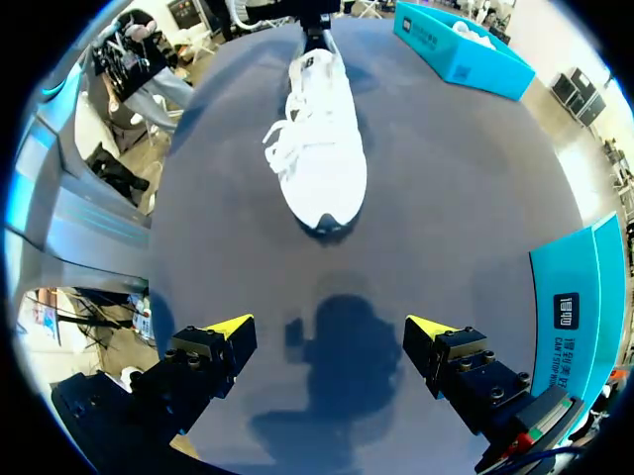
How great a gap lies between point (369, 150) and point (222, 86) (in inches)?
16.95

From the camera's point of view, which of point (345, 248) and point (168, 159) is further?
point (168, 159)

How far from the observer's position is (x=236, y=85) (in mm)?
355

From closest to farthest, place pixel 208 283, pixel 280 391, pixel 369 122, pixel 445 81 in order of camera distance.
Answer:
pixel 280 391 → pixel 208 283 → pixel 369 122 → pixel 445 81

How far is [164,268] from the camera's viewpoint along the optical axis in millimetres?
259

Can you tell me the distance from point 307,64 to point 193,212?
281 millimetres

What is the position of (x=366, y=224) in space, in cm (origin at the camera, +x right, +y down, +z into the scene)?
(4.3, -2.4, 25.4)

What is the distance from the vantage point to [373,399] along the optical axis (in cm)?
20.3

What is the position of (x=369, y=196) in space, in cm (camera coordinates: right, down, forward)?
(5.1, -6.1, 26.3)

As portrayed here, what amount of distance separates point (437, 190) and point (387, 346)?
0.712 feet

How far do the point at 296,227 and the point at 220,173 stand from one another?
166 mm

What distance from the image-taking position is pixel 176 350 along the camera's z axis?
0.061m

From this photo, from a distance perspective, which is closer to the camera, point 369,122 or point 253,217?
point 253,217

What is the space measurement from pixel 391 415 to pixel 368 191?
302 mm

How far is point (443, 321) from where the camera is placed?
220 mm

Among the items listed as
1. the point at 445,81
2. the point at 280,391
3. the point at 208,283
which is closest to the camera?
the point at 280,391

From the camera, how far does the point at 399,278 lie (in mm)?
236

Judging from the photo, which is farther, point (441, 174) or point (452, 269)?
point (441, 174)

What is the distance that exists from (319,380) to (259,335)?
3.65 inches

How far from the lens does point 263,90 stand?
13.23 inches

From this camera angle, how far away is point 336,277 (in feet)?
0.794

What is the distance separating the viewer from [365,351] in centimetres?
21.9

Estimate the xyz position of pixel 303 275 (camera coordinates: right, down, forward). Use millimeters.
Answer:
(-32, 38, 245)
